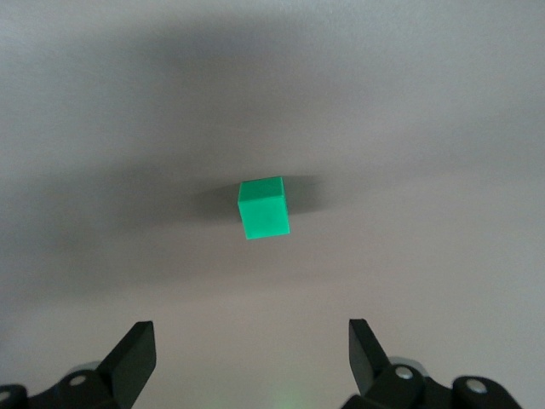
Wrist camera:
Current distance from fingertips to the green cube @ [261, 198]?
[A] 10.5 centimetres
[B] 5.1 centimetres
[A]
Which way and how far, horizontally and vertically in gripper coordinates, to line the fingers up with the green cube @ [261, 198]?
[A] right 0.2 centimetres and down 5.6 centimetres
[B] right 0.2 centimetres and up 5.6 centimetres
[B]
